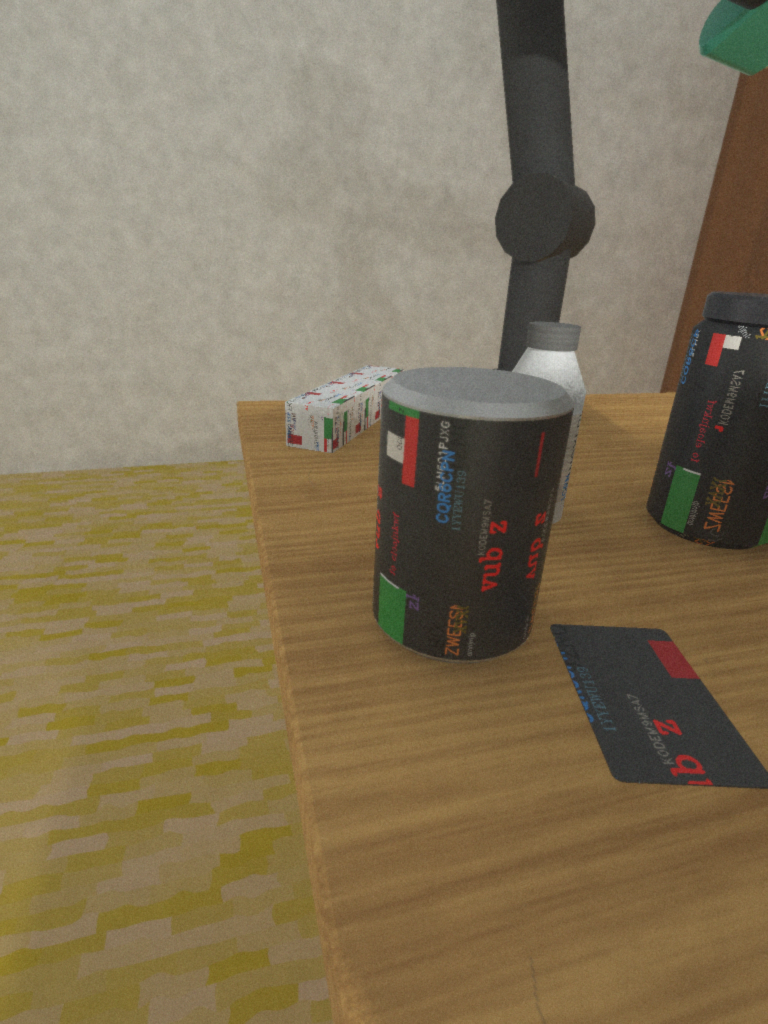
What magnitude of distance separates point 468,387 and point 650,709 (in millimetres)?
141

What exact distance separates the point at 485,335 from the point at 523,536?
120.32 inches

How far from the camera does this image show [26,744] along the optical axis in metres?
1.223

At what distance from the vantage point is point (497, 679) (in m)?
0.227

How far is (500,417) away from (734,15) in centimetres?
43.0

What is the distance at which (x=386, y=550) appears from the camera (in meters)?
0.229

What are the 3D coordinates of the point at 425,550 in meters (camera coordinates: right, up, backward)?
(0.016, -0.015, -0.213)

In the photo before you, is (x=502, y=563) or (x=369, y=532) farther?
(x=369, y=532)

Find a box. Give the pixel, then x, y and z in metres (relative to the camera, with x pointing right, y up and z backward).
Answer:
(336,410), at (-0.039, 0.083, -0.461)

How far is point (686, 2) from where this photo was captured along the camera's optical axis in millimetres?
2688

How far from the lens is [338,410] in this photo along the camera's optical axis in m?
0.465

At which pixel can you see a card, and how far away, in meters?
(653, 710), 0.214 meters

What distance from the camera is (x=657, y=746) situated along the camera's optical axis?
0.649 feet

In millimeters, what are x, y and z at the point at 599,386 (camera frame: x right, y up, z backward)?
(1318, 768, -3437)

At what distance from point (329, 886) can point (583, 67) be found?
3.478 m

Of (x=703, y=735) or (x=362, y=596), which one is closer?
(x=703, y=735)

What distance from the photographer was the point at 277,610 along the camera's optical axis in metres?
0.263

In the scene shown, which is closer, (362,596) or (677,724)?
(677,724)

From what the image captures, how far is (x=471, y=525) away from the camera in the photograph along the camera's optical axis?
20.3 cm
